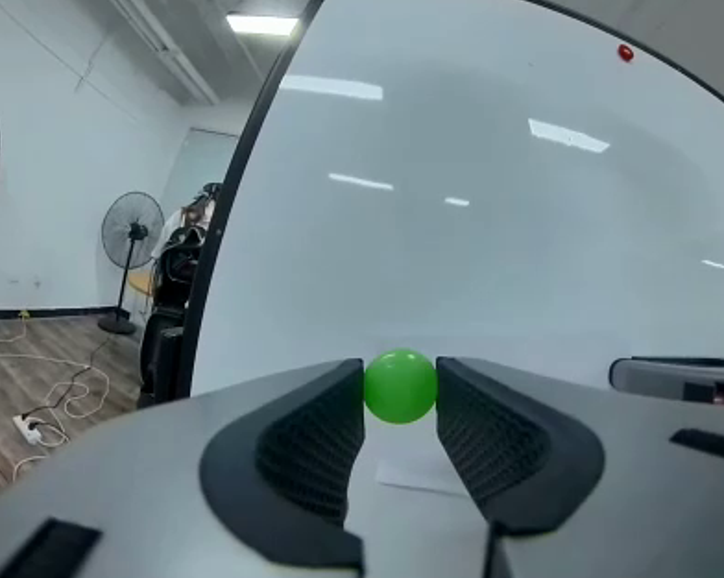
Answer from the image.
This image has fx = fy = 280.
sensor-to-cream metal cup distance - no cream metal cup visible
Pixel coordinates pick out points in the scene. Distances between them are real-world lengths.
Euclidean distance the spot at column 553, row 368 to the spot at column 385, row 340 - 172 mm
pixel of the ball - column 401, row 386
